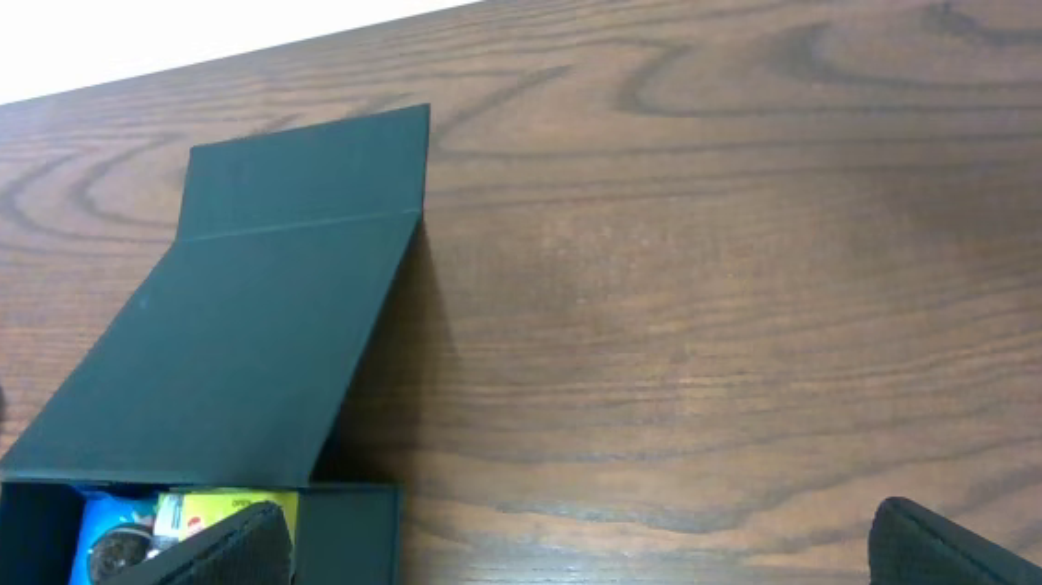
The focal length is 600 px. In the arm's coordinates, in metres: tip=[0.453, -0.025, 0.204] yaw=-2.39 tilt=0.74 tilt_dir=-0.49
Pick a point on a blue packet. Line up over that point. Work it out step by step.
Blue packet: at (116, 517)
Going straight down, the gripper lands at: (692, 510)
Offset right in the image ≈ -0.319 m
Offset up in the image ≈ -0.011 m
Image right, in the arm's axes = (cos(yaw), sin(yaw)) = (cos(-2.39), sin(-2.39)) = (-0.731, -0.683)
Image up, in the arm's axes = (-sin(yaw), cos(yaw)) = (0.683, -0.731)
Move = offset right × image right + offset up × image up = -0.319 × (-0.731, -0.683) + (-0.011) × (0.683, -0.731) = (0.226, 0.226) m
Goal = tip + move = (0.453, -0.025) + (0.226, 0.226) = (0.679, 0.201) m
Length of the move = √(0.226² + 0.226²) = 0.320 m
Already lined up (within 0.02 m)? 0.320 ≥ 0.02, so no
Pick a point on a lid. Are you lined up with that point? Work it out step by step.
Lid: at (197, 401)
Going straight down, the gripper lands at: (692, 510)
Offset right in the image ≈ -0.250 m
Offset up in the image ≈ 0.050 m
Image right, in the arm's axes = (cos(yaw), sin(yaw)) = (cos(-2.39), sin(-2.39)) = (-0.731, -0.683)
Image up, in the arm's axes = (-sin(yaw), cos(yaw)) = (0.683, -0.731)
Move = offset right × image right + offset up × image up = -0.250 × (-0.731, -0.683) + 0.050 × (0.683, -0.731) = (0.217, 0.134) m
Goal = tip + move = (0.453, -0.025) + (0.217, 0.134) = (0.670, 0.109) m
Length of the move = √(0.217² + 0.134²) = 0.255 m
Lined up (within 0.02 m)? 0.255 ≥ 0.02, so no
